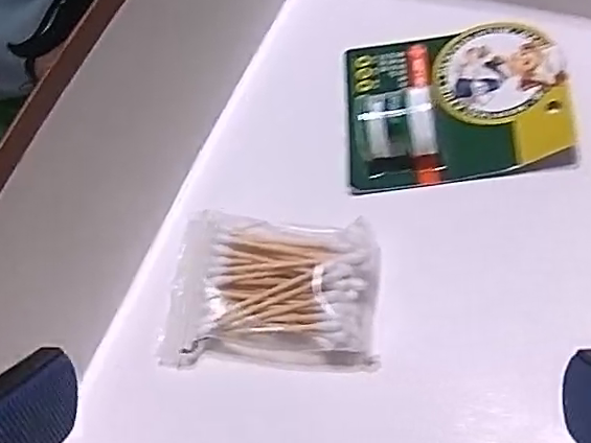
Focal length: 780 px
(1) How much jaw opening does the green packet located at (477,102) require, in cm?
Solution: 10.9
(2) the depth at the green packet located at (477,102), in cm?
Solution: 37.8
